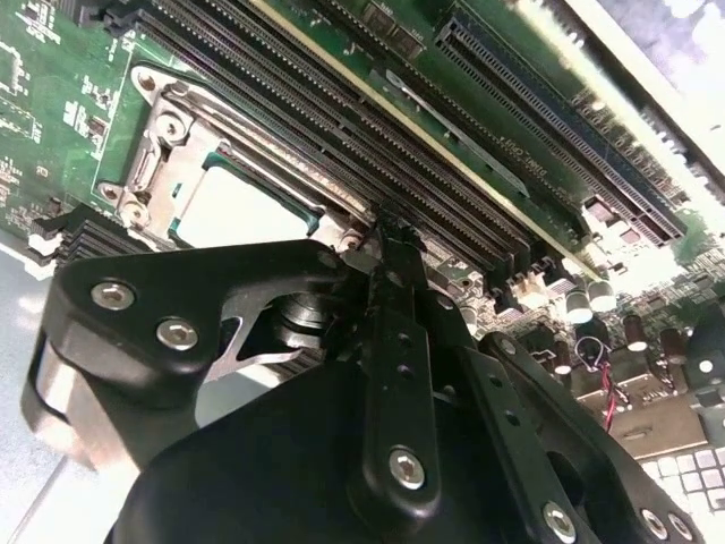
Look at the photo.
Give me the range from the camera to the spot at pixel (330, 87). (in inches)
From the lens, the spot at pixel (330, 87) is about 4.9 inches away.
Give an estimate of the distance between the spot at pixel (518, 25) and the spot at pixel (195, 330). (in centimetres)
As the crow flies, the spot at pixel (518, 25) to the spot at pixel (195, 330) is 9.9 centimetres.
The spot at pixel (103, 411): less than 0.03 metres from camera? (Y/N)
N
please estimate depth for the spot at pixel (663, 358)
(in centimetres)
The estimated depth of the spot at pixel (663, 358) from the camera is 16.4 centimetres.
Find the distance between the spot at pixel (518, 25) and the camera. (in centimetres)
The distance from the camera to the spot at pixel (518, 25) is 10.6 centimetres.
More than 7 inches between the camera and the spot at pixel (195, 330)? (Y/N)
N
